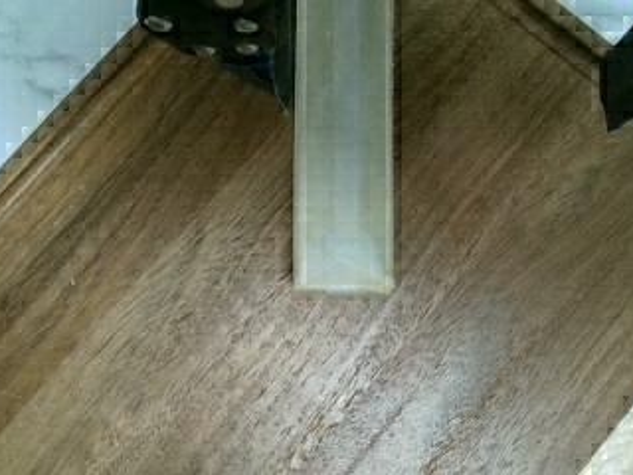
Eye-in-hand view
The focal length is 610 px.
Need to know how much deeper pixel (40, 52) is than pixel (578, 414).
3.6 cm
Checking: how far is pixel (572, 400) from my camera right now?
21.3 cm
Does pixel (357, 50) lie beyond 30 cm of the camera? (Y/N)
N
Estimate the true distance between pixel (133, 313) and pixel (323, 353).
7.0 cm
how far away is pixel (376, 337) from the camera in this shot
21.8 cm
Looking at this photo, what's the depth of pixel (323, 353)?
21.8 cm
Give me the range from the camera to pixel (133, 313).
22.2 cm
